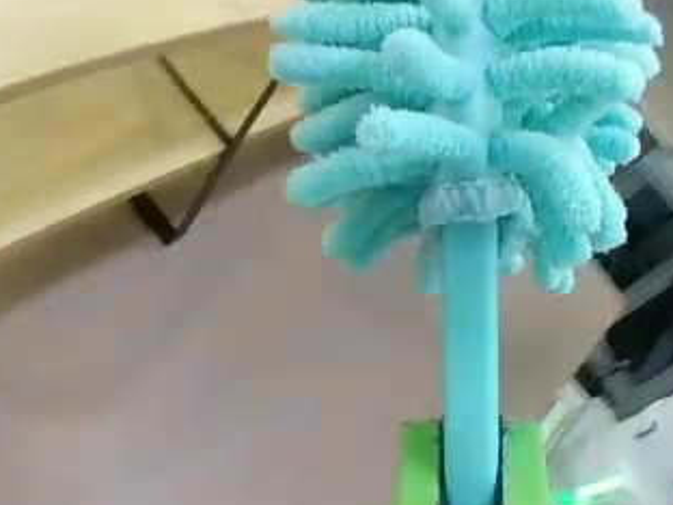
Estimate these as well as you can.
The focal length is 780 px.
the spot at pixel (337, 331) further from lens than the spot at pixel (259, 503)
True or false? True
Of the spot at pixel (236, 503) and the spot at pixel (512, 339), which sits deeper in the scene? The spot at pixel (512, 339)
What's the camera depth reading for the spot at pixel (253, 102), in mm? 739 mm
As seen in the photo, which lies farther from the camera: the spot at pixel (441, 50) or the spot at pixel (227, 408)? The spot at pixel (227, 408)
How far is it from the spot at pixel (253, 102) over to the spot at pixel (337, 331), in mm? 268 mm
